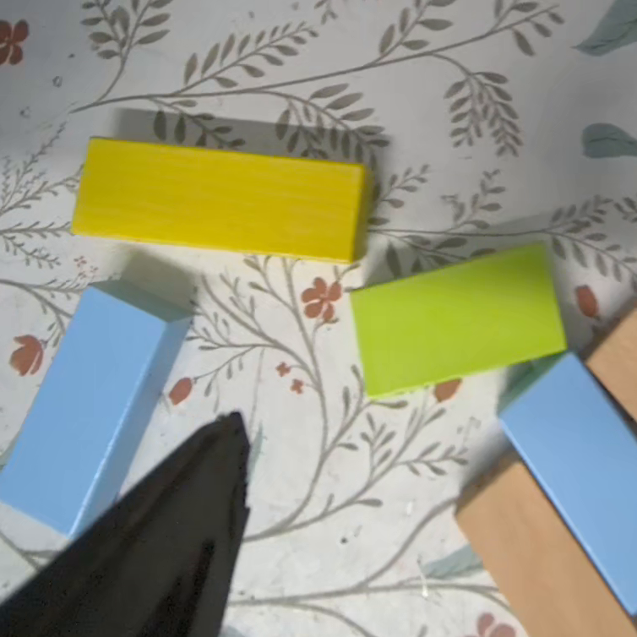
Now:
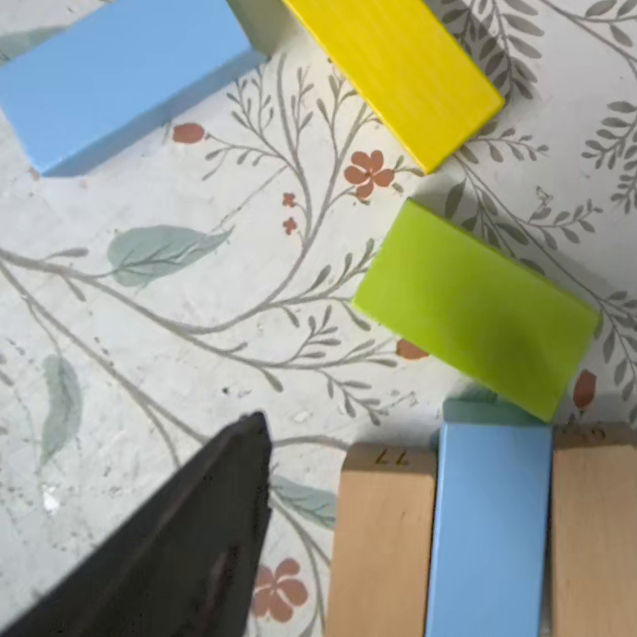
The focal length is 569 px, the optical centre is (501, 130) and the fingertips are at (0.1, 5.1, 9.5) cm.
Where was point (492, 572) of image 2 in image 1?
[611, 482]
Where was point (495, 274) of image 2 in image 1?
[452, 282]
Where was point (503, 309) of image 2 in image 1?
[477, 300]
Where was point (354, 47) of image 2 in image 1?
[242, 229]
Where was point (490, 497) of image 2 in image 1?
[568, 434]
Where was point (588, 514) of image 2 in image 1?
out of view
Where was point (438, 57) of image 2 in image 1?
[301, 180]
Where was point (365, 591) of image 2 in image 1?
[535, 580]
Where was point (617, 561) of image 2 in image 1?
out of view
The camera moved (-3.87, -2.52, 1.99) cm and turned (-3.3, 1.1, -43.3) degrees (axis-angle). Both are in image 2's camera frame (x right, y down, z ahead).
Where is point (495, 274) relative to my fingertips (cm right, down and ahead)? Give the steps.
Match in image 1: (452, 282)
Lens distortion: small
Corrected for the turn = (452, 282) rotated by (3.3, -1.1, 43.3) degrees = (364, 173)
Disparity in x = 364 − 495 = -131 px
Pixels from centre = 364 − 501 = -137 px
Depth = (focal length × move right − pixels from centre × move ahead) / disparity = (569 × (-3.87) − (-137) × 1.99) / (-131) = (-2202.03 − (-272.63)) / (-131) = -1929.4 / (-131) = 14.7 cm
Right of the camera ≈ -0.2 cm
Down from the camera ≈ 3.5 cm
Offset = (right, down, depth) − fingertips = (-0.2, 3.5, 14.7) − (0.1, 5.1, 9.5) = (-0.3, -1.6, 5.2) cm
Is that point where the fingertips would close? no
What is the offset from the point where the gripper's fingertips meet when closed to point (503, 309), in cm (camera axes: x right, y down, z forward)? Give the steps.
Match in image 1: (477, 300)
Lens distortion: small
Corrected for the turn = (477, 300) rotated by (3.3, -1.1, 43.3) degrees = (370, 203)
Disparity in x = 370 − 503 = -133 px
Pixels from centre = 370 − 501 = -131 px
Depth = (focal length × move right − pixels from centre × move ahead) / disparity = (569 × (-3.87) − (-131) × 1.99) / (-133) = (-2202.03 − (-260.69)) / (-133) = -1941.34 / (-133) = 14.6 cm
Right of the camera ≈ 0.0 cm
Down from the camera ≈ 4.3 cm
Offset = (right, down, depth) − fingertips = (0.0, 4.3, 14.6) − (0.1, 5.1, 9.5) = (-0.1, -0.8, 5.1) cm
Is that point where the fingertips would close? no
